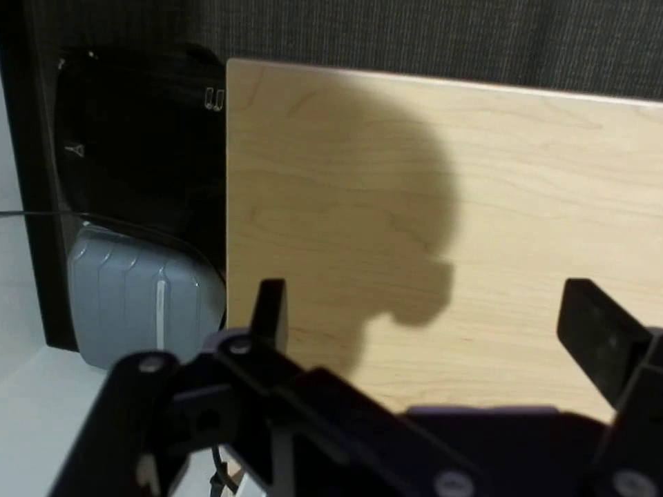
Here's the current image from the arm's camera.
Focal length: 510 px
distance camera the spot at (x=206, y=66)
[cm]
89.9 centimeters
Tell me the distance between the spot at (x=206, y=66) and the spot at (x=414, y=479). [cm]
93.1 centimeters
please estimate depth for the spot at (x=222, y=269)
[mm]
1010 millimeters
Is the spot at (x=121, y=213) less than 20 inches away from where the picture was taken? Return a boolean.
false
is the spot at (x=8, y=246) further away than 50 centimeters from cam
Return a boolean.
true
